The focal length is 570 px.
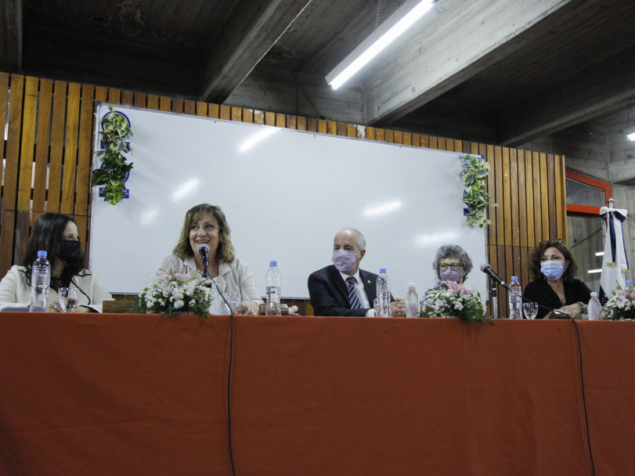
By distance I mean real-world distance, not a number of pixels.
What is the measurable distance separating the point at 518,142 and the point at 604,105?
4.23 ft

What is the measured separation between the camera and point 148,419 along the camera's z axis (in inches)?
68.7

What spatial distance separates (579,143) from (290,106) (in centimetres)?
465

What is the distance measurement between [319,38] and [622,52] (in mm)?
3260

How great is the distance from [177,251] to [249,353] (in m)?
1.48

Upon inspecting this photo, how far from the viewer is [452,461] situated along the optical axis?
2.19 m

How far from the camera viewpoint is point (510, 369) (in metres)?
2.41

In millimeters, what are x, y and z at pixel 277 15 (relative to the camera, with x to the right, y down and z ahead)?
(-310, -1725, 4373)

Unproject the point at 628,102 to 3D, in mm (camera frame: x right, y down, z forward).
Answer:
(3425, -1498, 6315)

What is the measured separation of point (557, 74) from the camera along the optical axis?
6.78 metres

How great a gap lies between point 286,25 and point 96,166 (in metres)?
1.94

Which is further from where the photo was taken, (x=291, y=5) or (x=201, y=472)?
(x=291, y=5)

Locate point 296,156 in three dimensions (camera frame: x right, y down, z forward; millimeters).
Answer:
(-210, -802, 5594)

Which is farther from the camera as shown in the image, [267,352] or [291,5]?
[291,5]

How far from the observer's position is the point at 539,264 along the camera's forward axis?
4144 mm

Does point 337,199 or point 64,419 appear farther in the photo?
point 337,199

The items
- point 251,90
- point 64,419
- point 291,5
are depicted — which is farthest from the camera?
point 251,90

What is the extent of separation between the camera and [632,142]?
849 centimetres

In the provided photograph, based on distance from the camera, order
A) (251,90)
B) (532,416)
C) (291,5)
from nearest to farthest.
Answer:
(532,416)
(291,5)
(251,90)

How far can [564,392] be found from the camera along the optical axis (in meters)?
2.54

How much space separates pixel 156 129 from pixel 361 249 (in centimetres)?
244

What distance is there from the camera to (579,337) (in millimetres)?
2642

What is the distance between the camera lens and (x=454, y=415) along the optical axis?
2.24 m
